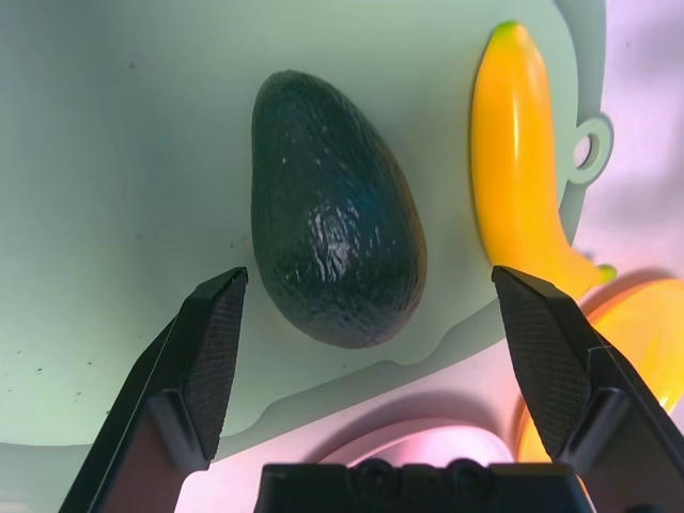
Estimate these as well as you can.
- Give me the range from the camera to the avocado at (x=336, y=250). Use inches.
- 5.0 inches
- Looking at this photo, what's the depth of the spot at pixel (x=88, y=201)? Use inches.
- 5.3 inches
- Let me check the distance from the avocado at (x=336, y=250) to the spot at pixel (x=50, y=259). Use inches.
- 3.7 inches
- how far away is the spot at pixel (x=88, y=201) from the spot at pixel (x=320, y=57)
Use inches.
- 3.7 inches
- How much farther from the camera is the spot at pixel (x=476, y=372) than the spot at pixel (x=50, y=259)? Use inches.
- 4.6 inches
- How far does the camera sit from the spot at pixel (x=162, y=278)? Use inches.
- 6.1 inches
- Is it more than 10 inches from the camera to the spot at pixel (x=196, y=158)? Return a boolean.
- false
